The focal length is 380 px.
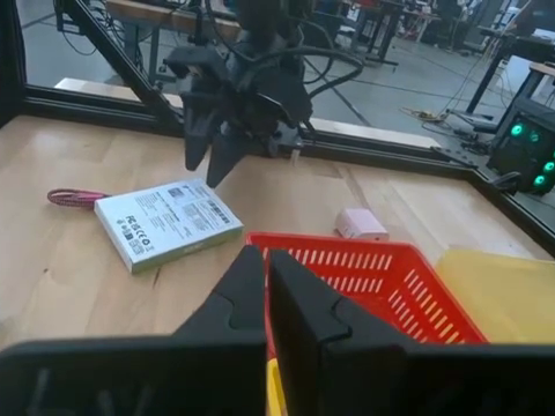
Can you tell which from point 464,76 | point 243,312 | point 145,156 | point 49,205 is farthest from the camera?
point 464,76

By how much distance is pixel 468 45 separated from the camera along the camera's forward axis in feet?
14.302

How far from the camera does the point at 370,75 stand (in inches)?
171.52

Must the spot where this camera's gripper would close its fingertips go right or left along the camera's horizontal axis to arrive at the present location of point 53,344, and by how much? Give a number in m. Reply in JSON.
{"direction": "left", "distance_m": 0.020}

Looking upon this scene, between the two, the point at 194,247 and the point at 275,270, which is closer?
the point at 275,270

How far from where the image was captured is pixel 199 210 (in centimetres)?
36.7

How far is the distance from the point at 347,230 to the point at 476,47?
15.735ft

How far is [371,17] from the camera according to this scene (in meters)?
4.363

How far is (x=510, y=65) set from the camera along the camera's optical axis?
152.54 inches

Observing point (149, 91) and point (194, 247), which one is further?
point (149, 91)

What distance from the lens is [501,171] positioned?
3.339 meters

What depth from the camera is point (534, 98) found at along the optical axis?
3.544 meters

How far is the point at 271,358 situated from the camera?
3.6 centimetres

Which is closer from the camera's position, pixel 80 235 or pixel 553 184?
pixel 80 235

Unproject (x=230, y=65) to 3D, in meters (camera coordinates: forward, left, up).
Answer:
(0.394, 0.050, 0.151)

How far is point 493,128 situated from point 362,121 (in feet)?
4.703

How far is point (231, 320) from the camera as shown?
0.209 ft

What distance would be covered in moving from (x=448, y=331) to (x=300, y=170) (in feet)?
1.042

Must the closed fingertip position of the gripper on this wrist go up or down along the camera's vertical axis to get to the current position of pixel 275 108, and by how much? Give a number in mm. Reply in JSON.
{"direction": "up", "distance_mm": 124}

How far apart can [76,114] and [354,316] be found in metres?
0.552

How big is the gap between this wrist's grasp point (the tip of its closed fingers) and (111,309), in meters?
0.212

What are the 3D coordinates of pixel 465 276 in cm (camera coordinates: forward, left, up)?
(33.6, -15.9, -5.9)

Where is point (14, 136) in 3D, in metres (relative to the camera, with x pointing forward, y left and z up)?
(0.441, 0.330, 0.089)

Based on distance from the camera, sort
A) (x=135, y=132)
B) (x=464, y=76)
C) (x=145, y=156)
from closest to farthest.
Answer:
(x=145, y=156) → (x=135, y=132) → (x=464, y=76)

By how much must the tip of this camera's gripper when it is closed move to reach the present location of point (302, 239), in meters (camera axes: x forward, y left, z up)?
(0.202, -0.020, -0.008)

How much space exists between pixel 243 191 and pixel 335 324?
0.406m

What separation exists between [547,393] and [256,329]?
0.037 m
